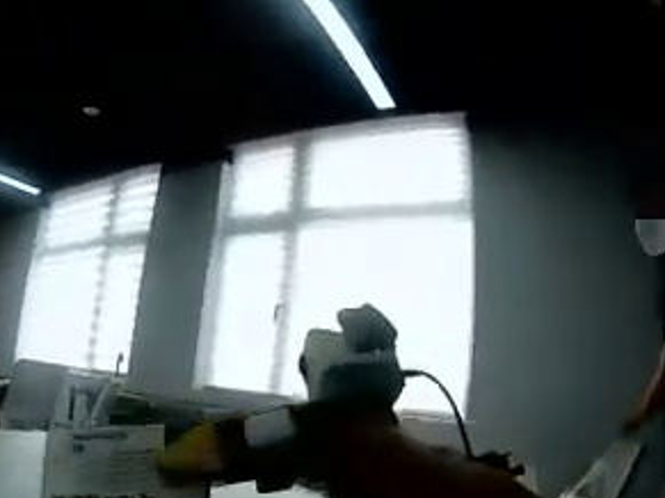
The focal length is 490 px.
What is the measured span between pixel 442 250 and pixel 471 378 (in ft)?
2.387

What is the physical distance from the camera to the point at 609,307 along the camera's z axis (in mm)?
2199

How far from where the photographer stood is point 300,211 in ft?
10.535

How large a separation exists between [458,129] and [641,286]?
4.649 feet

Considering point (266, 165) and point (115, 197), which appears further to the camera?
point (115, 197)

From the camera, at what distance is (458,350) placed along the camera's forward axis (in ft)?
8.158

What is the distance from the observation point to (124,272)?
374.1 centimetres

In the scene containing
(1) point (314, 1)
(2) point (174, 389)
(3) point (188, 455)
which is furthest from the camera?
(2) point (174, 389)

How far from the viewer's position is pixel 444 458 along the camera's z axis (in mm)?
311

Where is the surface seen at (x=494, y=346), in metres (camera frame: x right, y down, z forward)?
(0.856, 0.470, 2.402)

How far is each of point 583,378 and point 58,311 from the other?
427.6cm

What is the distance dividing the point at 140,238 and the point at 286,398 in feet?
6.300

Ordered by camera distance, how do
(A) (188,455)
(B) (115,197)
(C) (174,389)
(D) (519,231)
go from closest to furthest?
1. (A) (188,455)
2. (D) (519,231)
3. (C) (174,389)
4. (B) (115,197)

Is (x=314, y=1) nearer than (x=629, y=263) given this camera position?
Yes

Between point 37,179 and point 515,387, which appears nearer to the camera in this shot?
point 515,387

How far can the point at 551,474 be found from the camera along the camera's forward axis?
2.047 meters

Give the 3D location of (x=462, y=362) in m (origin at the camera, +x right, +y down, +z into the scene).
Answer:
(0.700, 0.569, 2.460)

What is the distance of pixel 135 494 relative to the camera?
28.1cm

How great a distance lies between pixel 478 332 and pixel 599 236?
2.837ft

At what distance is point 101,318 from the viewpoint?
3703mm

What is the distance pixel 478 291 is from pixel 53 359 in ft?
12.017

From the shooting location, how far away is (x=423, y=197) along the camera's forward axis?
9.401ft

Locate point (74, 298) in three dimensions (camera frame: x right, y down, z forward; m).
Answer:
(-2.329, 0.386, 3.953)
